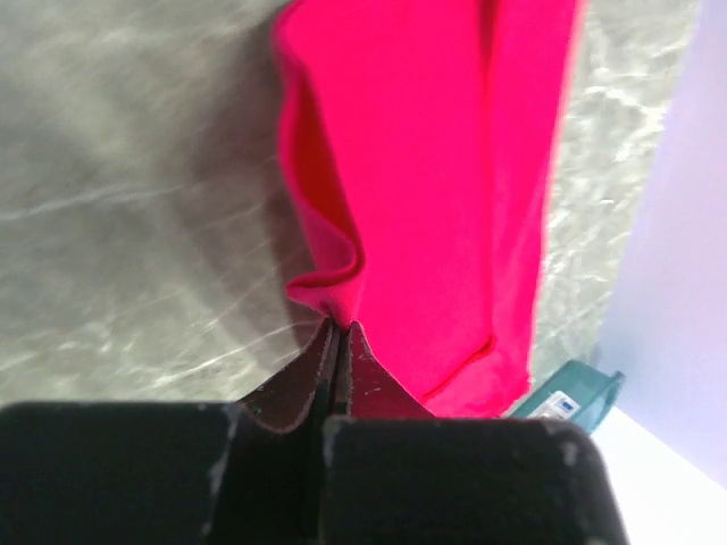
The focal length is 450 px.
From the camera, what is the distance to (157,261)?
0.780ft

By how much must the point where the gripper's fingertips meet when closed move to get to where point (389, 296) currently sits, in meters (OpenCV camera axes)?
(0.029, 0.000, 0.227)

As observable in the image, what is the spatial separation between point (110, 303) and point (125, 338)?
27mm

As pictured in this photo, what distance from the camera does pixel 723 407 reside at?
2.353ft

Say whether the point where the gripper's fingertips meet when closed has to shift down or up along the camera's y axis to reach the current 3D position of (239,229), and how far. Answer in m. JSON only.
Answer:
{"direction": "up", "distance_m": 0.044}

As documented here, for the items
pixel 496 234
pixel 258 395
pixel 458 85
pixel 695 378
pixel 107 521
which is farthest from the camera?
pixel 695 378

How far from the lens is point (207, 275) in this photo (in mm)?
261

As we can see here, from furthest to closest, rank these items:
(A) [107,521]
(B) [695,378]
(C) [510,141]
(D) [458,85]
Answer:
(B) [695,378] > (C) [510,141] > (D) [458,85] > (A) [107,521]

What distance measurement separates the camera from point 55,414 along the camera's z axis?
3.4 cm

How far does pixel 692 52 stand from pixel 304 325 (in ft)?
1.594

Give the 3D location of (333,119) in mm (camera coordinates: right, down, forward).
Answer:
(-16, -88, 251)

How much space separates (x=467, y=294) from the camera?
453mm

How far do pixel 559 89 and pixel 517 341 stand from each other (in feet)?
1.115

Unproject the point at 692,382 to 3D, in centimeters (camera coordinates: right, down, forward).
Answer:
(55.6, 18.0, 74.0)

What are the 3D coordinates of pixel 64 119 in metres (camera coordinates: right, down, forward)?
(-0.122, -0.064, 0.180)

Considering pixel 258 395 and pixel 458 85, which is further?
pixel 458 85

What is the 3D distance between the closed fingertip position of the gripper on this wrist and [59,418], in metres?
0.117

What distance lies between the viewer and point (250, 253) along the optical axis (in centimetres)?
27.1

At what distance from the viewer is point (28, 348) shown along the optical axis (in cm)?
22.2

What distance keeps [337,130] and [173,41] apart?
0.097 meters

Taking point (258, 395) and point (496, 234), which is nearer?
point (258, 395)

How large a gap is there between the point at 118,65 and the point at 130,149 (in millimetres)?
35

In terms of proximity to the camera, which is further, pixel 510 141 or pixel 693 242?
pixel 693 242

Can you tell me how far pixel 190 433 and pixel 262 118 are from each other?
0.221m

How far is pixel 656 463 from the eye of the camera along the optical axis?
902mm

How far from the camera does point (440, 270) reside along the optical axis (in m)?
0.401

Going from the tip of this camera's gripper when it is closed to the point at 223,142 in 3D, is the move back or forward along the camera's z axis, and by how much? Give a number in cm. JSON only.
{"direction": "forward", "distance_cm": 7.4}
